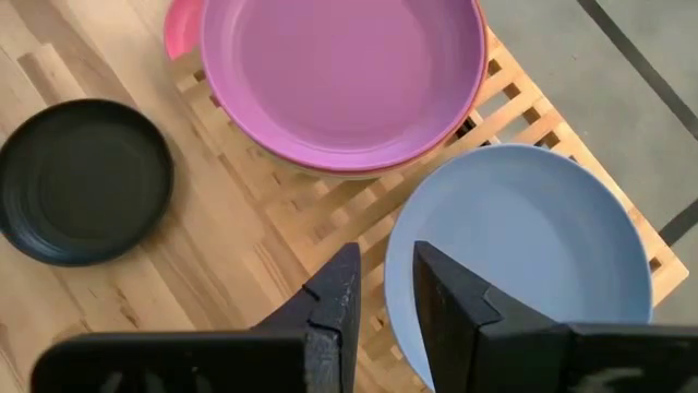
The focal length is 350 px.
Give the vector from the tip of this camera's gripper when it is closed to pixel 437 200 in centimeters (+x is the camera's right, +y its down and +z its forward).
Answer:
(4.9, -1.6, 14.8)

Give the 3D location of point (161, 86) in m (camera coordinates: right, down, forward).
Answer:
(-0.252, -0.144, 0.455)

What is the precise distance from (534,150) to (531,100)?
75mm

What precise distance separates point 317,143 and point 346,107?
3.5 centimetres

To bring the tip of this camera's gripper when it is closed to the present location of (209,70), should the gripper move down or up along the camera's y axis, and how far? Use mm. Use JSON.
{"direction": "up", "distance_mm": 101}

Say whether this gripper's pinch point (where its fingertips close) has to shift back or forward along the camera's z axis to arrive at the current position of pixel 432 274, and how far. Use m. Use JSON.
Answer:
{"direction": "back", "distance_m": 0.025}

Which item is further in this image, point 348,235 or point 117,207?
point 117,207

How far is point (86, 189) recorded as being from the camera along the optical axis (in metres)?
0.42

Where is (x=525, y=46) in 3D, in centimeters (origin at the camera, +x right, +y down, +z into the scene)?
(72.4, -64.7, 150.1)

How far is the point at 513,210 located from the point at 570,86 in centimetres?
153.0

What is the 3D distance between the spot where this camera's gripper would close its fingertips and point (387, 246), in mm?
130

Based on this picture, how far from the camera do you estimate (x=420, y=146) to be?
0.23 m

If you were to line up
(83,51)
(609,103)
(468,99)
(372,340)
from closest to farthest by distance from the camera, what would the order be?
(468,99), (372,340), (83,51), (609,103)

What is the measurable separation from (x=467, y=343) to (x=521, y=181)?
0.753ft

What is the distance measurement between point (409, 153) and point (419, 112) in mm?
40

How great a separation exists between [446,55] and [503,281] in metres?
0.18

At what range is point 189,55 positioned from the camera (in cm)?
28.9

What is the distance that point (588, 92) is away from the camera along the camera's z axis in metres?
1.49

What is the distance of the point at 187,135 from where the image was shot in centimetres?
44.7

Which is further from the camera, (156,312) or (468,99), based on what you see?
(156,312)

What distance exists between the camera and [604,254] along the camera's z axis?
0.27 m

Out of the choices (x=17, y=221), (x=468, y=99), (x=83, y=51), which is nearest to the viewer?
(x=468, y=99)

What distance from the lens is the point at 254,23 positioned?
0.25m

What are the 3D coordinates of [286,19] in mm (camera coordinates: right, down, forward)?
(-51, -131, 258)

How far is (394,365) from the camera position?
0.874 ft

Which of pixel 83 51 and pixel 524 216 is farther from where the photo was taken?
pixel 83 51

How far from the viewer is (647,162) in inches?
57.57
